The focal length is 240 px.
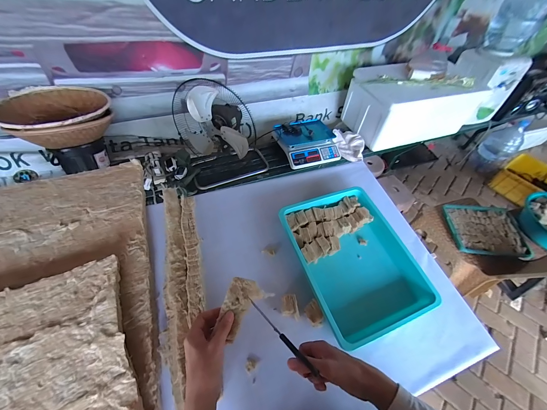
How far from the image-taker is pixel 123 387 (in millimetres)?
386

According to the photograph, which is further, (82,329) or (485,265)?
(485,265)

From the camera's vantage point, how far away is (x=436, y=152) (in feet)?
6.665

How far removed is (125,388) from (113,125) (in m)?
1.369

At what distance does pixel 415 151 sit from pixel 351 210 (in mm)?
1649

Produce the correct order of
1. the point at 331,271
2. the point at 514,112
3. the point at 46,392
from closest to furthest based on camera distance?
1. the point at 46,392
2. the point at 331,271
3. the point at 514,112

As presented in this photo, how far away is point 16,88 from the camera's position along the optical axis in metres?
1.099

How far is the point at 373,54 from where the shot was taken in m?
1.593

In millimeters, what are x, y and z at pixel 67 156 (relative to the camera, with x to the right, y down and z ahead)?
(-950, -222, 1097)

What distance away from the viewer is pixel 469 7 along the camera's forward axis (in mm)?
1566

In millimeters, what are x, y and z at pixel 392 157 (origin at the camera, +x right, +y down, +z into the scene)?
(902, -361, 1797)

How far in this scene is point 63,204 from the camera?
1.992 ft

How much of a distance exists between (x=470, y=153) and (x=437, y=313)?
2.043 metres

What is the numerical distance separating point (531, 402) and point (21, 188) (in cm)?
212.6

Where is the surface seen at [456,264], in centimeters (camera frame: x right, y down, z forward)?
(84.5, 27.4, 109.8)

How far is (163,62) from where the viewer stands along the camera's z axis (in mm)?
1221

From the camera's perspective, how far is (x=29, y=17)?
969 millimetres

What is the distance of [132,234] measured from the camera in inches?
22.36

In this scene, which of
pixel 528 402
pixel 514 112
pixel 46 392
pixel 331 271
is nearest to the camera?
pixel 46 392

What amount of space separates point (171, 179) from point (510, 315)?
1.971 meters

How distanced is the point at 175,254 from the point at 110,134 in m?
1.176

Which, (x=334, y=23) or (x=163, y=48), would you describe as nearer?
(x=163, y=48)

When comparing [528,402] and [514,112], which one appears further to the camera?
[514,112]
